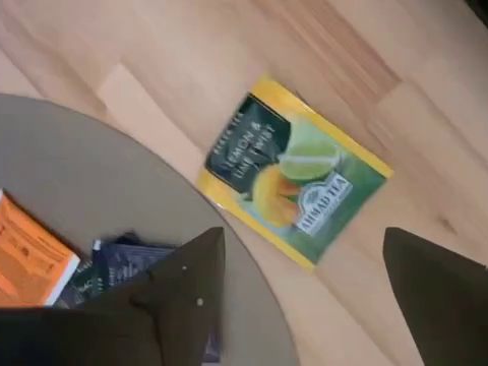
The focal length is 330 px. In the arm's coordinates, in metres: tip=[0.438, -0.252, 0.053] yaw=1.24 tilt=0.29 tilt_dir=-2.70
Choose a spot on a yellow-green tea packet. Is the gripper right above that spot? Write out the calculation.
Yellow-green tea packet: at (295, 190)
Spot straight below the gripper: (320, 207)
Error right in the picture: about -0.012 m
Error up in the picture: about 0.008 m
Picture right, in the arm's axes = (cos(yaw), sin(yaw)) = (cos(1.24), sin(1.24)) = (0.325, 0.946)
Picture up, in the arm's axes = (-sin(yaw), cos(yaw)) = (-0.946, 0.325)
Move = error right * picture right + error up * picture up = -0.012 * (0.325, 0.946) + 0.008 * (-0.946, 0.325) = (-0.011, -0.009) m
Target = tip + move = (0.438, -0.252) + (-0.011, -0.009) = (0.427, -0.261) m
Length of the move = sqrt((-0.011)^2 + (-0.009)^2) = 0.014 m
Lined up (within 0.02 m)? 0.014 < 0.02, so yes
